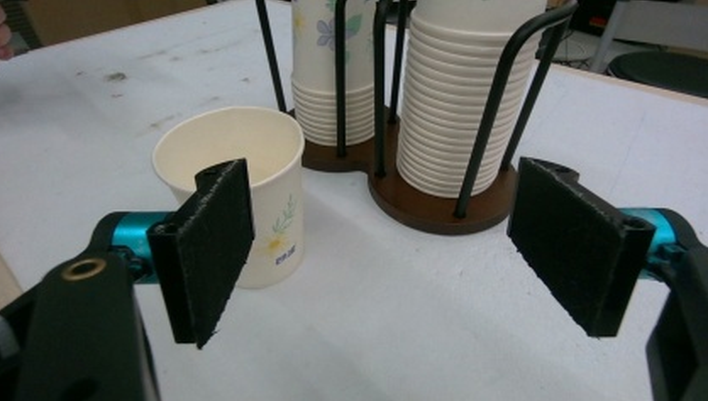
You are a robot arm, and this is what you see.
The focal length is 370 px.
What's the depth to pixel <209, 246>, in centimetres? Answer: 7.9 cm
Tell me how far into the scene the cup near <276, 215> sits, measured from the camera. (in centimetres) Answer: 17.7 cm
